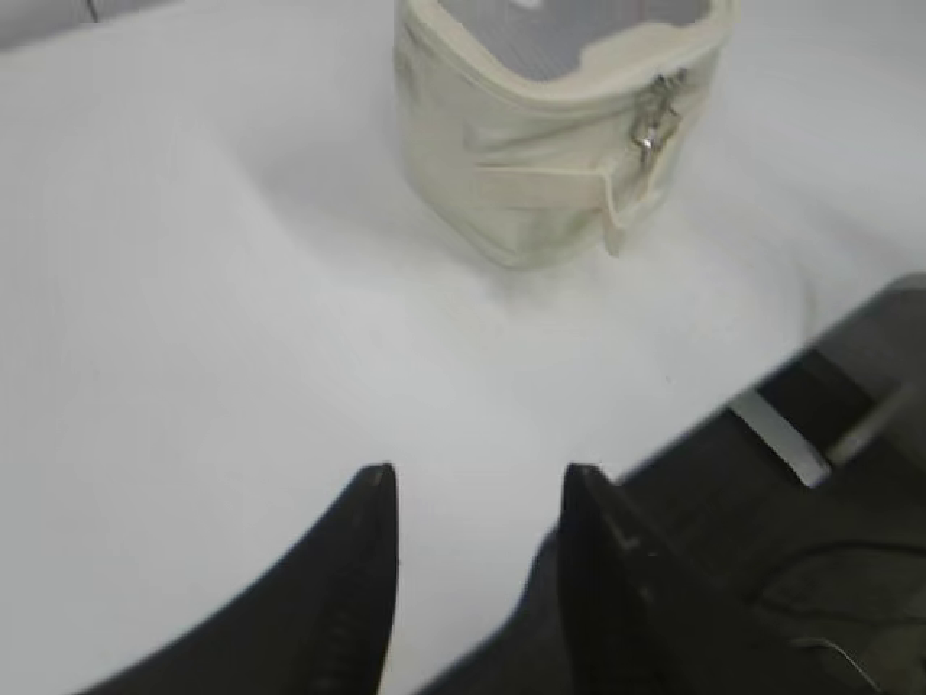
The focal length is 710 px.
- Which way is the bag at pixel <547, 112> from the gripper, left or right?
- Right!
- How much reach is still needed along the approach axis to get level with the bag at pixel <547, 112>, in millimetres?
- About 277 mm, forward only.
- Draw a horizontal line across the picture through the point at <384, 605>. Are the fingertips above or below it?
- In the picture, the fingertips are above the point at <384, 605>.
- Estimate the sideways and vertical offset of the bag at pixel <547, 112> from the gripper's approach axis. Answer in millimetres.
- The gripper should go 38 mm to the right and 46 mm up.
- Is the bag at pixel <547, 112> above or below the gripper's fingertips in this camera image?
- In the camera image, the bag at pixel <547, 112> is above the gripper's fingertips.
